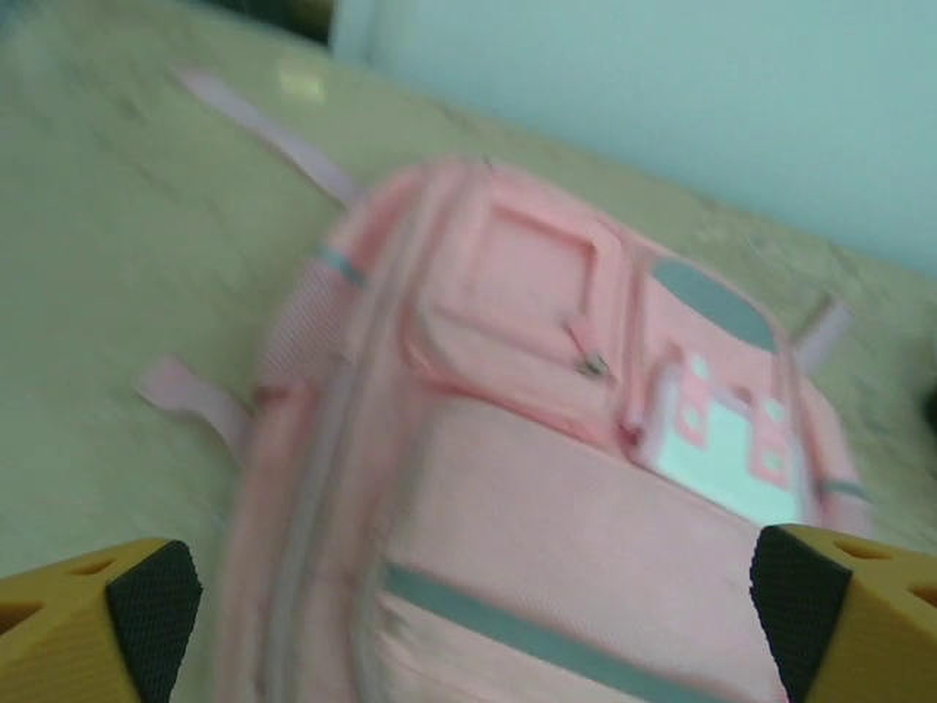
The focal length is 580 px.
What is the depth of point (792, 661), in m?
0.084
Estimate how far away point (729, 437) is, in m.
0.314
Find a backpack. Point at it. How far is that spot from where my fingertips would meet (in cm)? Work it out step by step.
Where the fingertips would meet: pixel (475, 564), depth ≈ 9.3 cm
Backpack: pixel (521, 443), depth ≈ 26.5 cm
Ahead = object depth − fingertip depth = 26.5 − 9.3 = 17.2 cm
Right of the fingertips ≈ 2.5 cm
Down from the fingertips ≈ 0.8 cm
Distance = √(ahead² + right² + down²) = √(17.2² + 2.5² + 0.8²) = 17.4 cm
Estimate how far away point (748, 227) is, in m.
0.587
